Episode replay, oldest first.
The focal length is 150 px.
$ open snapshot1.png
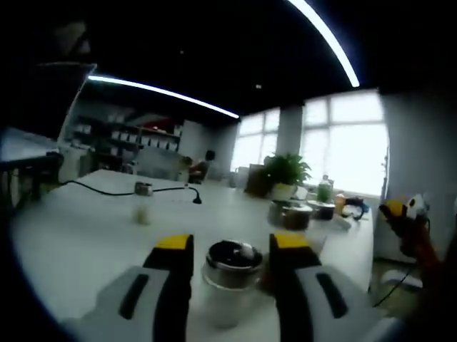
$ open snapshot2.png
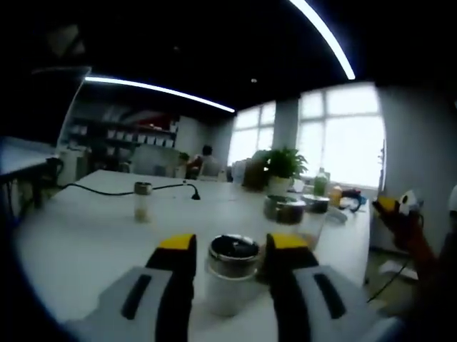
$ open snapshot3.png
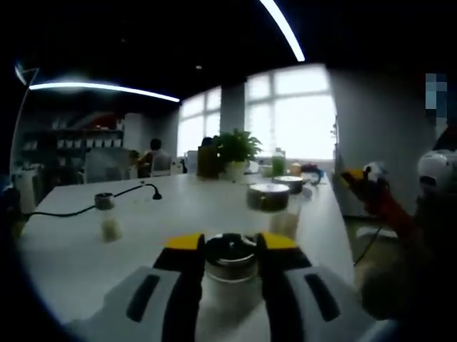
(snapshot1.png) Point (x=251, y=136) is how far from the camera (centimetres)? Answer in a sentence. From where the picture was taken, point (x=251, y=136) is about 409 cm away.
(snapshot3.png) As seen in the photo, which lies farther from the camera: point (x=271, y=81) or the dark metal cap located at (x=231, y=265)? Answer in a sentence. Of point (x=271, y=81) and the dark metal cap located at (x=231, y=265), the camera is farther from point (x=271, y=81).
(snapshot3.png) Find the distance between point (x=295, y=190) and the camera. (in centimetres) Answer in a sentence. Measured from the camera, point (x=295, y=190) is 23 cm away.
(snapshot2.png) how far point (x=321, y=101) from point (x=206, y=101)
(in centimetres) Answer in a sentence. Point (x=321, y=101) and point (x=206, y=101) are 280 cm apart.
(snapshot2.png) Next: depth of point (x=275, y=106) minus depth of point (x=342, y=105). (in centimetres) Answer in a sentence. How much farther point (x=275, y=106) is than point (x=342, y=105) from the camera: 134 cm.
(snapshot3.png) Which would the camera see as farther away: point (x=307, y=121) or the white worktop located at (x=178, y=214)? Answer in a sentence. Out of point (x=307, y=121) and the white worktop located at (x=178, y=214), the one further from the camera is point (x=307, y=121).
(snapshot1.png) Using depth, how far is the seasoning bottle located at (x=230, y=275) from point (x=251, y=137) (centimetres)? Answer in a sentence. The estimated distance from point (x=251, y=137) to the seasoning bottle located at (x=230, y=275) is 415 cm.
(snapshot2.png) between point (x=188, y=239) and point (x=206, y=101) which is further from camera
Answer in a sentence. Comparing point (x=188, y=239) with point (x=206, y=101), the object at greater depth is point (x=206, y=101).
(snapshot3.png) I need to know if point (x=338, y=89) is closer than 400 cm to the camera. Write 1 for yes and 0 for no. 1
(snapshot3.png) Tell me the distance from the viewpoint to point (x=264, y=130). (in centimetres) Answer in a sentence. The estimated depth of point (x=264, y=130) from the camera is 268 cm.
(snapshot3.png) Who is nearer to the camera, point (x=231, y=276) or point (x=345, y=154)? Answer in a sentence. Weighing point (x=231, y=276) against point (x=345, y=154) for camera distance, the nearer is point (x=231, y=276).
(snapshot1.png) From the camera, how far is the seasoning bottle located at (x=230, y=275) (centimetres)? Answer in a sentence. The depth of the seasoning bottle located at (x=230, y=275) is 8 cm.
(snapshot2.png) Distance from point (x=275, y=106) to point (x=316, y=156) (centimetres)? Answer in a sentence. Measured in 3D, the distance from point (x=316, y=156) to point (x=275, y=106) is 163 cm.
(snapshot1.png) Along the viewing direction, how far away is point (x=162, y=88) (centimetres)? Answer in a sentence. The distance between the lens and point (x=162, y=88) is 298 cm.
